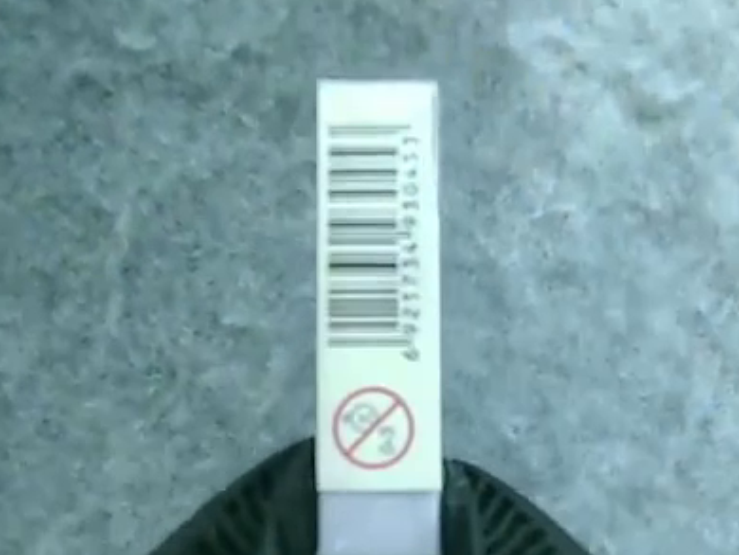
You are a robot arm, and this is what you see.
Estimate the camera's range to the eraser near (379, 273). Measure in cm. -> I'd estimate 11.6 centimeters.
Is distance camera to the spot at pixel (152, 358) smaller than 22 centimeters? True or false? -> true
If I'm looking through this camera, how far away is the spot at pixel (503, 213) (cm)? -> I'd estimate 15.9 centimeters.
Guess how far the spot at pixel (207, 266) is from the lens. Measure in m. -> Maybe 0.162 meters.
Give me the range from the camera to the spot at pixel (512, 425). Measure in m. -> The depth is 0.158 meters.
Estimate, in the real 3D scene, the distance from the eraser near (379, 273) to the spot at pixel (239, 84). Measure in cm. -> Around 6.4 centimeters.
